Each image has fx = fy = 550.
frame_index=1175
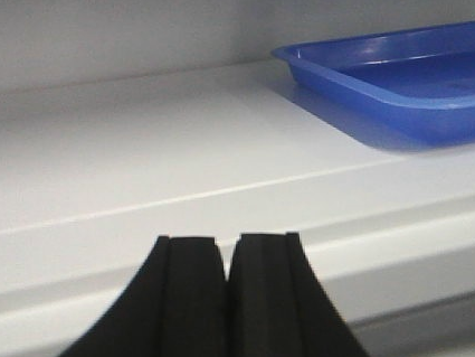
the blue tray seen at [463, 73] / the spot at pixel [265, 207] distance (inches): 12.1
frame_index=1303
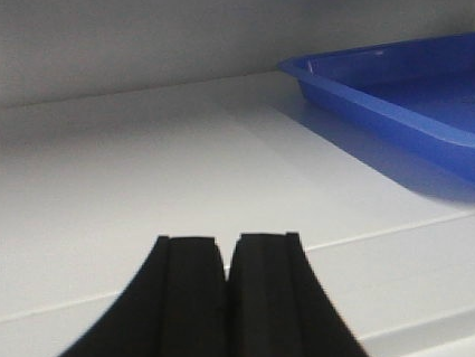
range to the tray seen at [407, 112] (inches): 11.5
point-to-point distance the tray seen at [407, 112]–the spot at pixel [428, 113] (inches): 4.2
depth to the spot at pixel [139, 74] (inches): 21.4
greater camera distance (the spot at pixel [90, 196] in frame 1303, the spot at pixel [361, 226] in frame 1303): spot at pixel [90, 196] in frame 1303
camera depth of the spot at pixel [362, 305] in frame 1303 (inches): 7.7
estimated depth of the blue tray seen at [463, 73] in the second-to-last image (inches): 19.5
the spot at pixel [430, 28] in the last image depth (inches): 24.7
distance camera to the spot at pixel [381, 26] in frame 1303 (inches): 23.9
